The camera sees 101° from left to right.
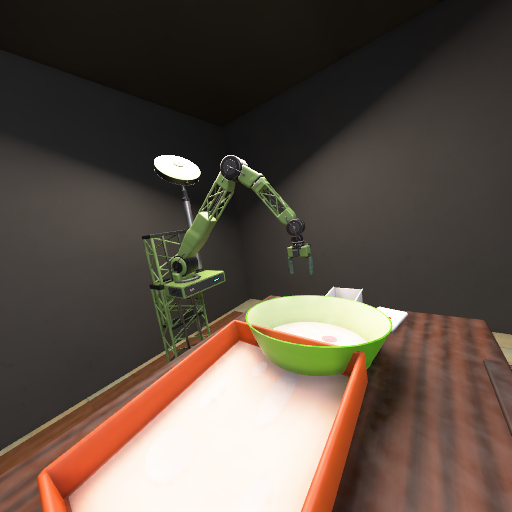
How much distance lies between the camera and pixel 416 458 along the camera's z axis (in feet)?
1.343

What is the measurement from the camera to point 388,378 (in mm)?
604

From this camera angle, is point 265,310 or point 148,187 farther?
point 148,187

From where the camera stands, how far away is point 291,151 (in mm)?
2441

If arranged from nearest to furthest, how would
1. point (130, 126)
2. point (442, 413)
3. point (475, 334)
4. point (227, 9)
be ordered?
point (442, 413) < point (475, 334) < point (227, 9) < point (130, 126)

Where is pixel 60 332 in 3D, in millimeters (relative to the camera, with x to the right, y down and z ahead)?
(-1477, 578, 1593)

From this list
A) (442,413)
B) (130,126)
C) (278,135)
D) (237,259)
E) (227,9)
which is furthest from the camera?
(237,259)

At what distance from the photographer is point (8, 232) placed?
1401 mm

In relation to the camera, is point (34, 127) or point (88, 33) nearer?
point (88, 33)

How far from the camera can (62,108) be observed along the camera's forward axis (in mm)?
1626

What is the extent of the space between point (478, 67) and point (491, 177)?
0.778 metres

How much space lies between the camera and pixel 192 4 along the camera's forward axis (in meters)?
1.293

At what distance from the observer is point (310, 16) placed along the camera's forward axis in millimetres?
1491

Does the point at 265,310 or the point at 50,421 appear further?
the point at 50,421

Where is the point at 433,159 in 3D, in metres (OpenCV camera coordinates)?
(1.466, -0.797, 1.742)

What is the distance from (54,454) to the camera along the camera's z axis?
53.0 cm

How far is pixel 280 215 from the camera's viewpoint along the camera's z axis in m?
1.077

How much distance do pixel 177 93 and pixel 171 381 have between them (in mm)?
2534

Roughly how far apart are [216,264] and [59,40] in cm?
223.5

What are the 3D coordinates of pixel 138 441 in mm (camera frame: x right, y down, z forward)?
(-279, 441, 502)

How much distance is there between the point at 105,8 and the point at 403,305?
10.433 feet

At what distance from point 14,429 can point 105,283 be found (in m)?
1.056

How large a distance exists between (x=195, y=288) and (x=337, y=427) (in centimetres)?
109.6
